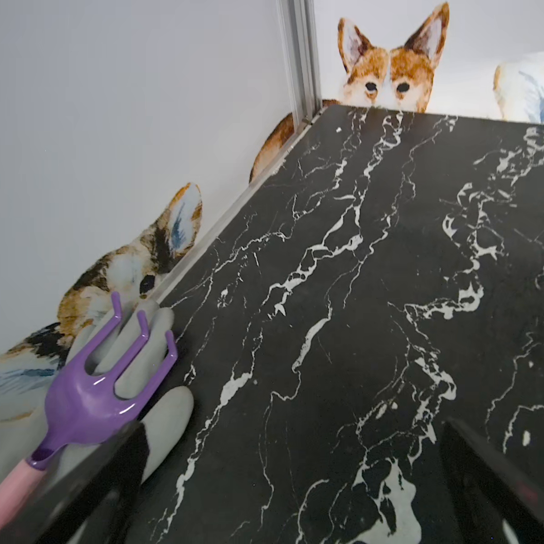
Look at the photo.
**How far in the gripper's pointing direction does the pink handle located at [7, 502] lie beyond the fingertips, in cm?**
approx. 4.0 centimeters

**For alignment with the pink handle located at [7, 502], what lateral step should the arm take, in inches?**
left 6.8 inches

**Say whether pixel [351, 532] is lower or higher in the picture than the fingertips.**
lower

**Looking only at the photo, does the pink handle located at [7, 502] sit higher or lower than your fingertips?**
lower

